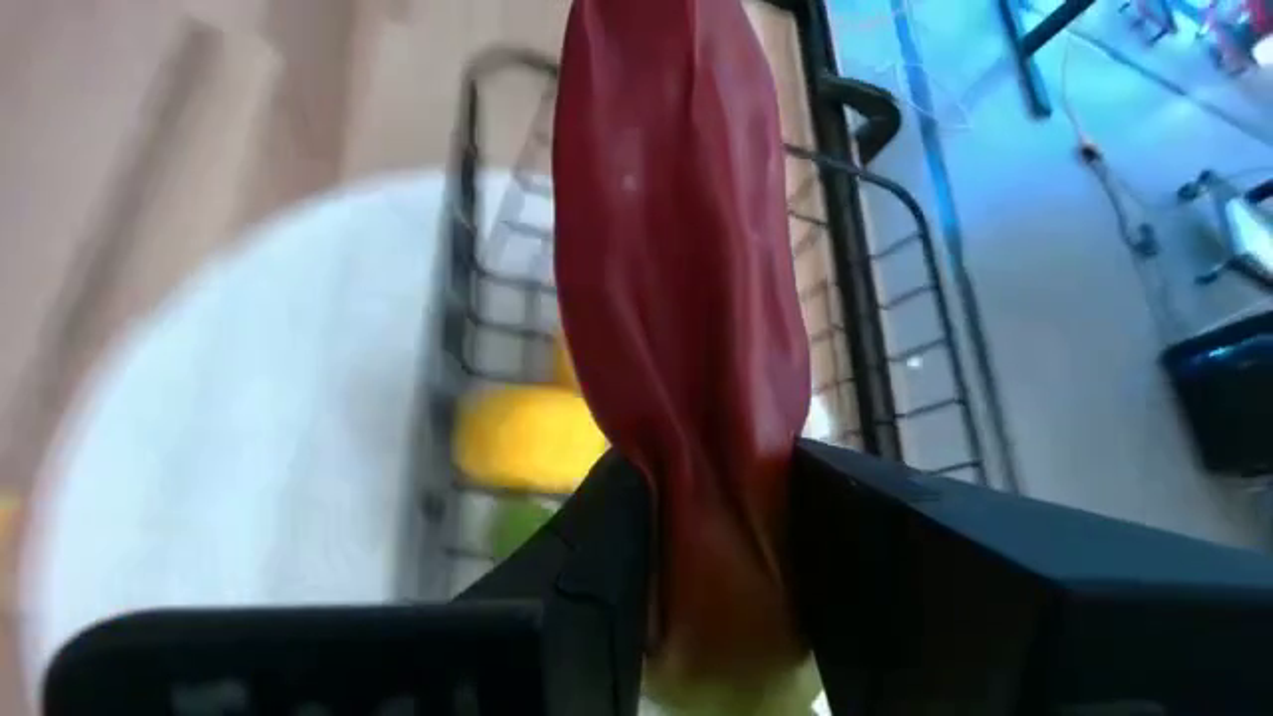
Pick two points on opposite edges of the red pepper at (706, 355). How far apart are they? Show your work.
Physical size ≈ 3.5 cm
Endpoints: (577, 371), (806, 343)
Size in the image = √((806 - 577)² + (371 - 343)²) = 231 px
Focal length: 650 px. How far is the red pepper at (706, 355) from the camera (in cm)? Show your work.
Depth = focal length · physical size / size in the image = 650 · 3.5 / 231 = 9.8 cm
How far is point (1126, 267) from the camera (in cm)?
260.9
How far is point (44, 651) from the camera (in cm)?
21.9
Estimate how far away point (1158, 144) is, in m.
3.173
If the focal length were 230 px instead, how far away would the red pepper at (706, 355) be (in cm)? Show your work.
Depth = focal length · physical size / size in the image = 230 · 3.5 / 231 = 3.5 cm
